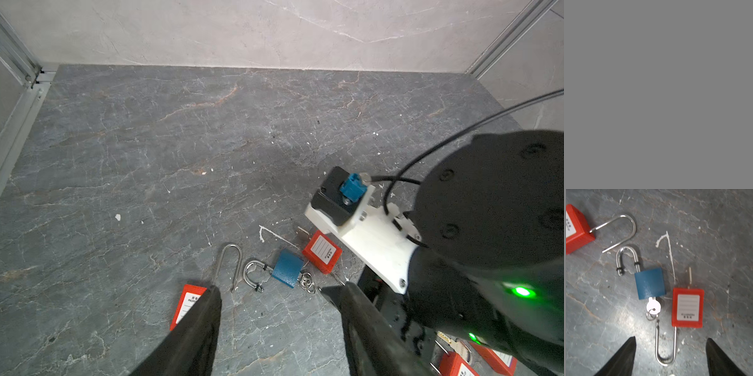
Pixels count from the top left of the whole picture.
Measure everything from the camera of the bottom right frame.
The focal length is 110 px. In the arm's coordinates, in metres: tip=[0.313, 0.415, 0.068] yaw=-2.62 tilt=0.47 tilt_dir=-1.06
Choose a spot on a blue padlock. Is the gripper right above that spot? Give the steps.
Blue padlock: pixel (650, 284)
Going straight down, the gripper lands at: (669, 319)
Offset right in the picture ≈ -0.026 m
Offset up in the picture ≈ 0.049 m
Picture right, in the arm's axes = (cos(yaw), sin(yaw)) = (cos(-2.62), sin(-2.62)) = (-0.867, -0.498)
Picture up, in the arm's axes = (-sin(yaw), cos(yaw)) = (0.498, -0.867)
Move = offset right × picture right + offset up × picture up = -0.026 × (-0.867, -0.498) + 0.049 × (0.498, -0.867) = (0.047, -0.030) m
New position = tip + move = (0.313, 0.415) + (0.047, -0.030) = (0.360, 0.385) m
Distance to move = √(0.047² + (-0.030)²) = 0.056 m
Lined up (within 0.02 m)? 0.056 ≥ 0.02, so no
